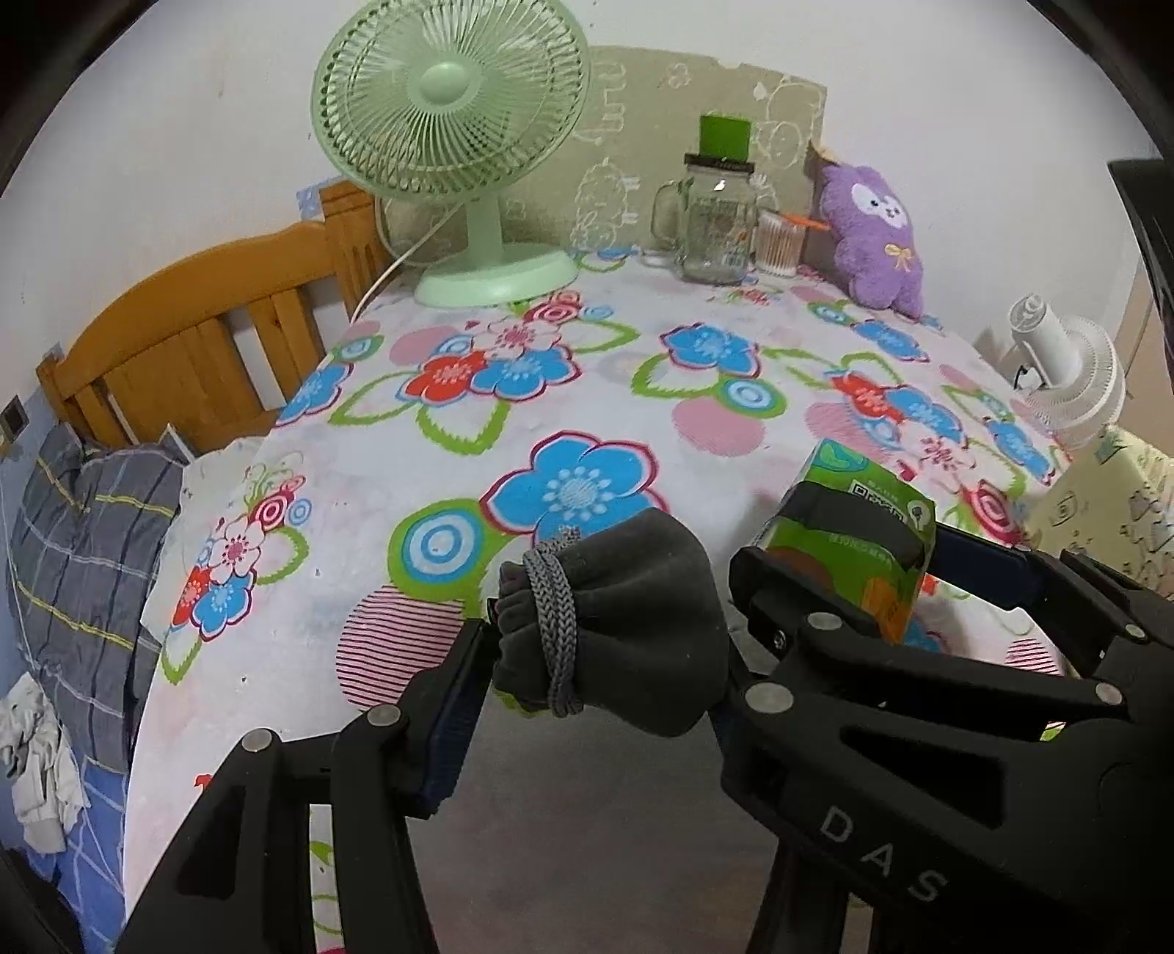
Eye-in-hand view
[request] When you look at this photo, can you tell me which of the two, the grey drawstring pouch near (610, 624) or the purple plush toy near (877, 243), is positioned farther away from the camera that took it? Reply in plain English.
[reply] The purple plush toy sits farther back.
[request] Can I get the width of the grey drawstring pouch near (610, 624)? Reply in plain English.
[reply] Best guess: 0.050 m.
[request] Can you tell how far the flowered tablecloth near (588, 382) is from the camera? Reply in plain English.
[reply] Maybe 0.278 m.
